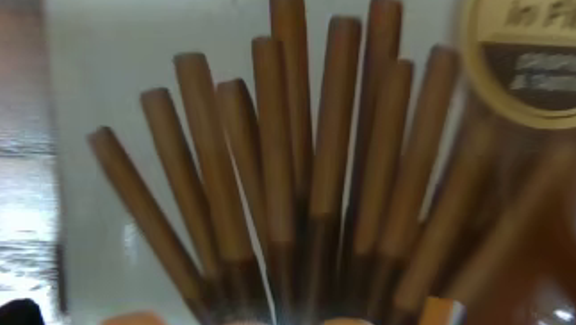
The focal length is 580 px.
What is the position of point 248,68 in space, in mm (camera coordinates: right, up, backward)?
(-5, 11, -70)

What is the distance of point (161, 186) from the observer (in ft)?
0.244

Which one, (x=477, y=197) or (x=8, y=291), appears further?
(x=8, y=291)

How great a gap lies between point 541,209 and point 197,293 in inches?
1.82

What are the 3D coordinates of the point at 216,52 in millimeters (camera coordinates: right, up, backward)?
(-8, 13, -69)

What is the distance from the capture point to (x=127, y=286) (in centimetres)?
7.8

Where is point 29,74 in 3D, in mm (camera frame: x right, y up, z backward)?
(-41, 14, -93)

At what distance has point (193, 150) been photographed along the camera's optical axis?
0.073m

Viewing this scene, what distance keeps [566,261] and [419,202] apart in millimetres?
22

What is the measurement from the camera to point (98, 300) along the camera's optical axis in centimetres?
7.9

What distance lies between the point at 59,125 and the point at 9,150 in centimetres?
3.1

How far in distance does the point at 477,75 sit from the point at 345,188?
0.021 m

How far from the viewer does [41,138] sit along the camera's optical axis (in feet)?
0.317

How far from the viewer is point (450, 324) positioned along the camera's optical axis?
7.8 cm

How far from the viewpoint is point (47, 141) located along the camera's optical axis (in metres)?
0.097

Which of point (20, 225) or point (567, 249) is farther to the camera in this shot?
point (20, 225)

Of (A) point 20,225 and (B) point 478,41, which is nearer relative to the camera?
(B) point 478,41

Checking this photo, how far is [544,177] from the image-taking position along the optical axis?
72 millimetres

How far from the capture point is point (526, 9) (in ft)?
0.218
